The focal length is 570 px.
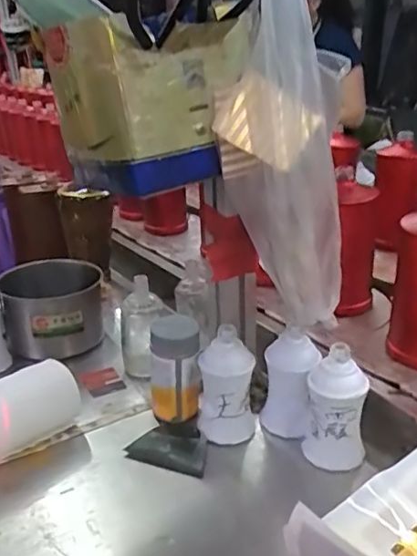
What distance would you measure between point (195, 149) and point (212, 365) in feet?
0.70

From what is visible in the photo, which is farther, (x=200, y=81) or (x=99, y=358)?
(x=99, y=358)

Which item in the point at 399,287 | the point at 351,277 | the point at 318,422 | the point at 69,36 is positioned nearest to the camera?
the point at 69,36

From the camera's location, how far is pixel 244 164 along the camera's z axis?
1.685 ft

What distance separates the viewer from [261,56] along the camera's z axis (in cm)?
47.2

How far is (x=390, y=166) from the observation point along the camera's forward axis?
94.2 centimetres

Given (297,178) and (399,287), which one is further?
(399,287)

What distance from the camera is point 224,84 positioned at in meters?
0.47

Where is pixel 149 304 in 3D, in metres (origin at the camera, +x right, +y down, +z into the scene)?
(-0.069, 0.032, 0.663)

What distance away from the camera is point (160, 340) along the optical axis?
1.900 ft

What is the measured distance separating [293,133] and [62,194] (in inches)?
21.30

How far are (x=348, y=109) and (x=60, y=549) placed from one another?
181.8cm

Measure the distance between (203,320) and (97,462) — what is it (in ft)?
0.72

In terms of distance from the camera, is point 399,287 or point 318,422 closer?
point 318,422

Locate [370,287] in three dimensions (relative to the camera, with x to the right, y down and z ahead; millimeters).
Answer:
(223, 13, 792)

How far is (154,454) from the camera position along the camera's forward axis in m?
0.56

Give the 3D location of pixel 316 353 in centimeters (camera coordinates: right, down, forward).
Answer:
(10.7, 7.5, 56.9)

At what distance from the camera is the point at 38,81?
2.28 metres

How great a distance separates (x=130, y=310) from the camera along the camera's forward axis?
0.68 metres

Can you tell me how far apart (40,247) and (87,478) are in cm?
59.0

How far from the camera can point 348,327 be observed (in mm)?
745

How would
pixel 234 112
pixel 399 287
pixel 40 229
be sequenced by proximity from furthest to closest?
pixel 40 229 → pixel 399 287 → pixel 234 112

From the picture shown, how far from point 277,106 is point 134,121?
0.393ft
